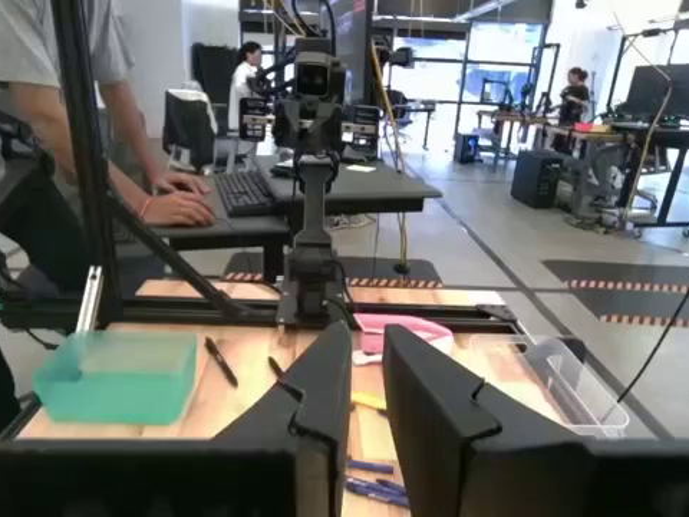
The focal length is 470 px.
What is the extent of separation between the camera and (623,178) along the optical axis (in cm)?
446.7

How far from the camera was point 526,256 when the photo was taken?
358.7cm

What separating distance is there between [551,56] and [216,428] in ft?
19.056

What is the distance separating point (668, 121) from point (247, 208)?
424.0 centimetres

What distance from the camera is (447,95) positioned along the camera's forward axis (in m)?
5.621

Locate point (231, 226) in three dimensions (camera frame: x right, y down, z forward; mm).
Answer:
(-285, -81, 1160)

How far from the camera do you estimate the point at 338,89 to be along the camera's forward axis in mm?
610

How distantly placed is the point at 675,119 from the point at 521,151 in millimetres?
1335

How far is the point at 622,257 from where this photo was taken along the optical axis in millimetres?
3668

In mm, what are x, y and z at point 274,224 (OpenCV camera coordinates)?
(-180, -86, 1184)

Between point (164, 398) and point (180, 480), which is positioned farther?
point (164, 398)

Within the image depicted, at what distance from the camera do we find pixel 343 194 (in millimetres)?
1219

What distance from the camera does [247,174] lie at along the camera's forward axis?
4.971 feet

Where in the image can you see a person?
(29, 86)

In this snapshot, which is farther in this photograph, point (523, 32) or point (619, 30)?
point (523, 32)

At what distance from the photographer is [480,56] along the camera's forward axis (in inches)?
216.62

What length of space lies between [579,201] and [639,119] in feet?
2.764

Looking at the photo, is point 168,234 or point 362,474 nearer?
point 362,474
